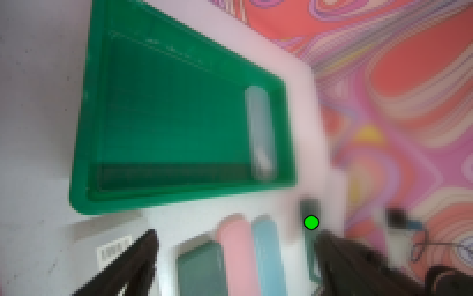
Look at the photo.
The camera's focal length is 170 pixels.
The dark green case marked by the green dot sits 45.6 cm from the camera.
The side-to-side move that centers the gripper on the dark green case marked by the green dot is 20.5 cm right.
